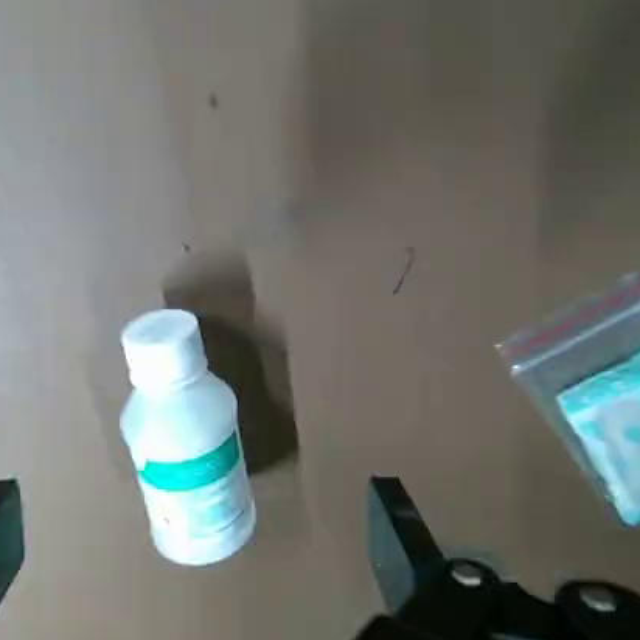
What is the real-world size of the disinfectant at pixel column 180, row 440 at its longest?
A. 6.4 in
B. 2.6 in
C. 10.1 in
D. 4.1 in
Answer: D. 4.1 in
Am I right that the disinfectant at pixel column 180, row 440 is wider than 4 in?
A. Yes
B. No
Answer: B. No
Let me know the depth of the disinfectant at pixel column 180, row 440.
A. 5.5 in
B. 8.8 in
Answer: B. 8.8 in
